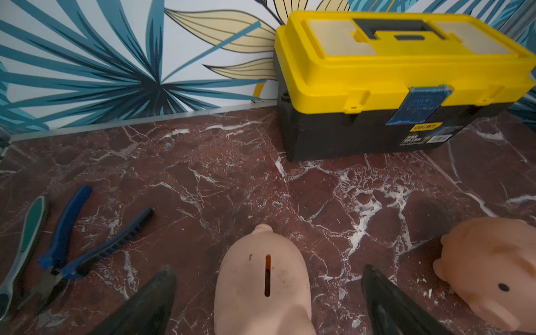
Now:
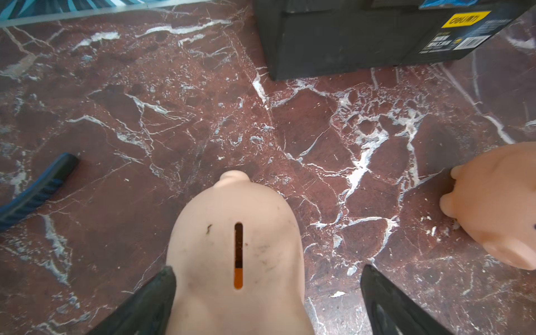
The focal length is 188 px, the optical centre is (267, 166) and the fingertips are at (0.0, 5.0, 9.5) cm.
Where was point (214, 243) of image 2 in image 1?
[253, 265]
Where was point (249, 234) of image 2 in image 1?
[274, 262]
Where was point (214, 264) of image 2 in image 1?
[253, 279]
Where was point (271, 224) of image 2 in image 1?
[288, 258]
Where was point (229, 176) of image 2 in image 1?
[261, 227]
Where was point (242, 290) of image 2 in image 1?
[269, 297]
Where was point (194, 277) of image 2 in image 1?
[240, 286]
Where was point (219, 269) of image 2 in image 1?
[256, 282]
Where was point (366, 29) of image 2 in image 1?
[353, 134]
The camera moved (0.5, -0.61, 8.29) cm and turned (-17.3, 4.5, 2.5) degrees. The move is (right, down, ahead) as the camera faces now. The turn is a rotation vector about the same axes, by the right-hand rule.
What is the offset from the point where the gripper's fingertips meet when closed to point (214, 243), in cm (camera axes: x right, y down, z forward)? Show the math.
Match in image 1: (253, 265)
Lens distortion: small, but non-square pixels can throw off triangulation
Estimated depth ≈ 10.8 cm
Right of the camera ≈ -3.0 cm
Down from the camera ≈ 4.1 cm
From the fingertips = (right, down, depth) - fingertips = (-3.0, 4.1, 10.8) - (0.0, 5.0, 9.5) = (-3.0, -0.9, 1.3) cm
Between the fingers? no
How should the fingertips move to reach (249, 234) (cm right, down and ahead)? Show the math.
Match in image 1: (274, 262)
Lens distortion: small, but non-square pixels can throw off triangulation
Estimated depth ≈ 11.0 cm
Right of the camera ≈ -1.0 cm
Down from the camera ≈ 3.7 cm
From the fingertips = (right, down, depth) - fingertips = (-1.0, 3.7, 11.0) - (0.0, 5.0, 9.5) = (-1.0, -1.3, 1.5) cm
Between the fingers? no
